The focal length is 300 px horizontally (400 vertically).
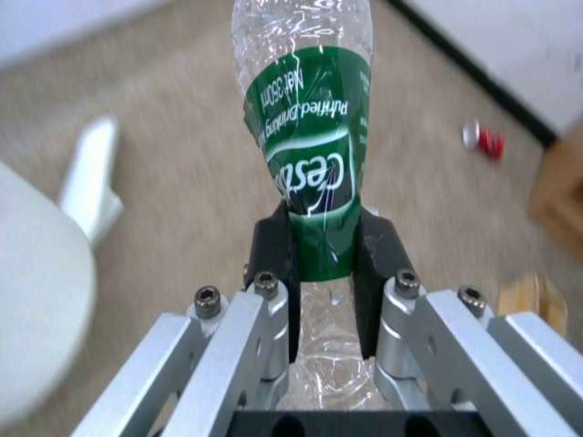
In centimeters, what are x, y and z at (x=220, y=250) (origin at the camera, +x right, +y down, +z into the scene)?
(-15.5, 5.4, 63.2)

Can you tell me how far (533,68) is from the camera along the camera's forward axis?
0.96m

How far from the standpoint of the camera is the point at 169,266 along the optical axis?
23.41 inches

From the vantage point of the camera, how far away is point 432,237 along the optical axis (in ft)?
2.60

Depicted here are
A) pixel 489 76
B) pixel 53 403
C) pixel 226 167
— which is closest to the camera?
pixel 53 403

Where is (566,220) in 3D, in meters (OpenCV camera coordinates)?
(0.736, 0.007, 0.791)

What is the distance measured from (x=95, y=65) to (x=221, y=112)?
32.3 centimetres

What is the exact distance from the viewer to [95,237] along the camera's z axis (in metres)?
0.55

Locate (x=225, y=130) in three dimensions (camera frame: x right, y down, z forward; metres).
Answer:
(-0.175, -0.169, 0.771)

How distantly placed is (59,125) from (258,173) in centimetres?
44.7

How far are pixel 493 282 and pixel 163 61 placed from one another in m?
0.99

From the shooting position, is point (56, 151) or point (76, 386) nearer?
point (76, 386)

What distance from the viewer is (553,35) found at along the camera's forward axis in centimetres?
90.1

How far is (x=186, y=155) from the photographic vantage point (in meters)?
0.71

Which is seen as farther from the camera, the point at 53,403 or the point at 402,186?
the point at 402,186

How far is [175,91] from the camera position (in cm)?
78.1

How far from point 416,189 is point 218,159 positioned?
0.56 m

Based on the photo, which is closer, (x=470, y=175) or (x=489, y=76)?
(x=470, y=175)

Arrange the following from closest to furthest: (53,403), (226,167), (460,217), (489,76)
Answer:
1. (53,403)
2. (226,167)
3. (460,217)
4. (489,76)

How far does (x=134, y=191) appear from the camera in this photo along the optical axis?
25.13 inches

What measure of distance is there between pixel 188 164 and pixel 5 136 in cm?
36.5

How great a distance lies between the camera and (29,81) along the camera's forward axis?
2.200 feet

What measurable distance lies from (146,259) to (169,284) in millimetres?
63
